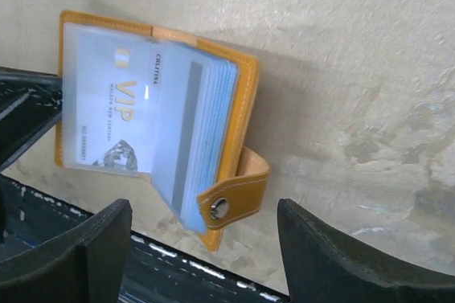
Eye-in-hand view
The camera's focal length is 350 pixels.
Could you tell me how far to the left or right the card holder at (230, 201) is from the fingers? Use centimetres.
=> 1.2 right
